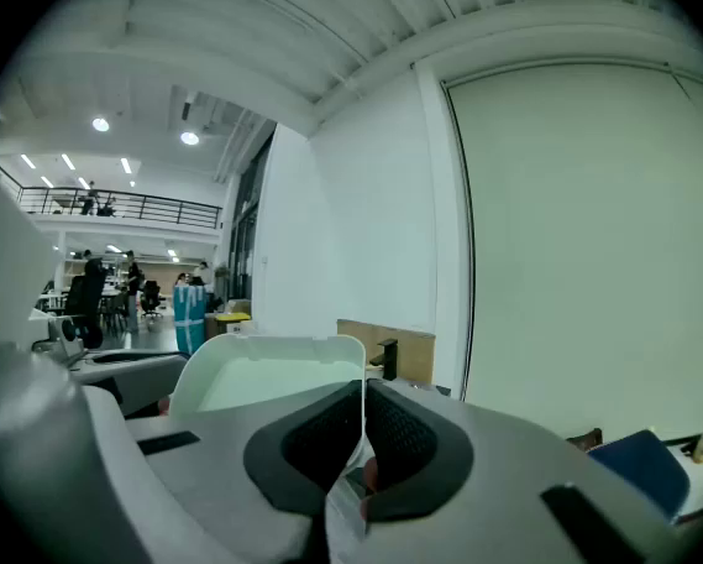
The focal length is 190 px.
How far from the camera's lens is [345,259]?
1.151 m

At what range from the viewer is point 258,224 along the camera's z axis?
2393 mm

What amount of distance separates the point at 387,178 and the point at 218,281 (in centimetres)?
495.7

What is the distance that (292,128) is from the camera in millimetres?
1520

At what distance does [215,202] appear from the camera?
5.278 metres

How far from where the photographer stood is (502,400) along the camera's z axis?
0.626 m

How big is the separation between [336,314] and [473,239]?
0.898m

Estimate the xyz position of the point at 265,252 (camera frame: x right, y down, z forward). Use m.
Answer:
(-1.034, -0.345, 2.122)

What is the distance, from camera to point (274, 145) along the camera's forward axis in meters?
2.490

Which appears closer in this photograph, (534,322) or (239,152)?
(534,322)

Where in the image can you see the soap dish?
(268, 370)

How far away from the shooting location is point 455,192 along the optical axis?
26.69 inches

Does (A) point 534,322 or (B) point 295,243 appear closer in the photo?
(A) point 534,322

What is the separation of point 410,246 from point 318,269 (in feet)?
2.378

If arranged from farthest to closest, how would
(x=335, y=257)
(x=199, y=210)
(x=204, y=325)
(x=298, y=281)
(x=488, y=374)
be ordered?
(x=199, y=210) > (x=204, y=325) > (x=298, y=281) > (x=335, y=257) > (x=488, y=374)

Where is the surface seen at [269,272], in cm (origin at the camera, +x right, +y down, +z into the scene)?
(-89.3, -10.1, 196.5)

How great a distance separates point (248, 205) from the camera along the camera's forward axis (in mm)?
3803

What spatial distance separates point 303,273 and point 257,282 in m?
1.104
